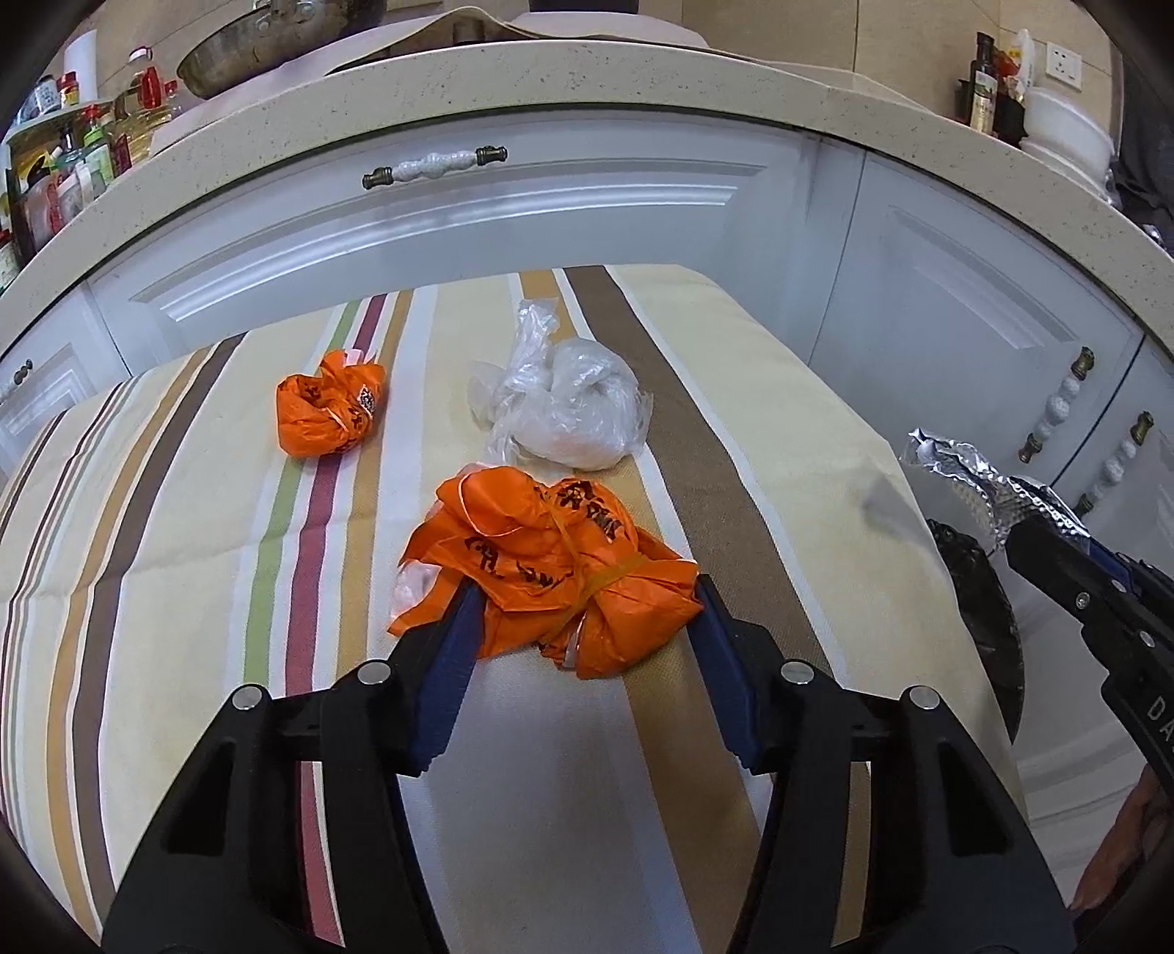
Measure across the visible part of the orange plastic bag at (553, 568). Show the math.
Actual size ~ 4.5 cm
Opposite edges: (538, 644), (573, 478)
Size in the image = sqrt((573 - 538)**2 + (644 - 478)**2) = 170 px
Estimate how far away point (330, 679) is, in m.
0.113
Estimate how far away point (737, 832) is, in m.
0.086
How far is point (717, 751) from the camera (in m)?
0.103
